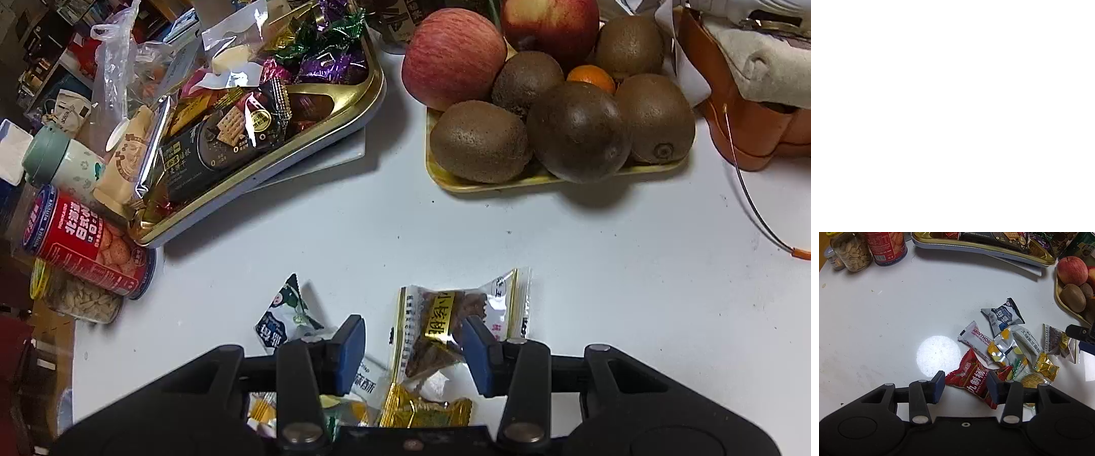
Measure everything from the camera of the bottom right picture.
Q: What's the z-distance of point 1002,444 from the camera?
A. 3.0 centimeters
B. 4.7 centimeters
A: B
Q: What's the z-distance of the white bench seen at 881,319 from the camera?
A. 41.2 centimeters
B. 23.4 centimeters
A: B
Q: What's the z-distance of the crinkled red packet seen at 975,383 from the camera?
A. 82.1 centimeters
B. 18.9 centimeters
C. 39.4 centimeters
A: B
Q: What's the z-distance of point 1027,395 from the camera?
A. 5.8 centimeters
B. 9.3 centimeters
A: B
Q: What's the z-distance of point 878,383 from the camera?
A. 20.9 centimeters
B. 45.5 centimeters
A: A
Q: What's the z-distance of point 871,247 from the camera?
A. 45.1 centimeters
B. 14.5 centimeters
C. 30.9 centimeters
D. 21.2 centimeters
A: D
